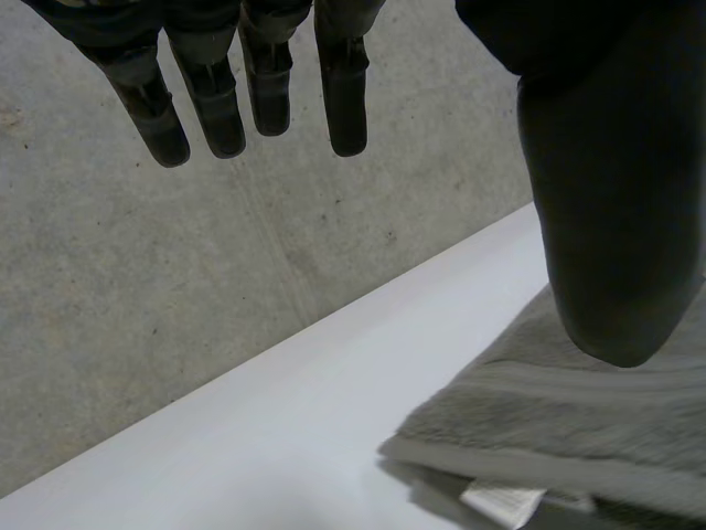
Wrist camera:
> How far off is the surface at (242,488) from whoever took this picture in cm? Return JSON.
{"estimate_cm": 33.2}
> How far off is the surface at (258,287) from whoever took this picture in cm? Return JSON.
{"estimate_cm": 66.8}
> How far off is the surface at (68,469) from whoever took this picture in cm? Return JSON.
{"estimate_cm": 50.6}
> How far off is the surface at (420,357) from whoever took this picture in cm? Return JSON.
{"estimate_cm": 42.8}
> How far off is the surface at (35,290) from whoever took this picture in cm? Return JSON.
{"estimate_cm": 52.6}
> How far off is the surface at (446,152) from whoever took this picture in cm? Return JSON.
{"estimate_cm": 87.2}
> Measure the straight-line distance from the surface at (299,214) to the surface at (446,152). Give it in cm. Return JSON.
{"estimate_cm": 35.2}
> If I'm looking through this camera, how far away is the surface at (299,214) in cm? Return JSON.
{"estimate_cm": 70.7}
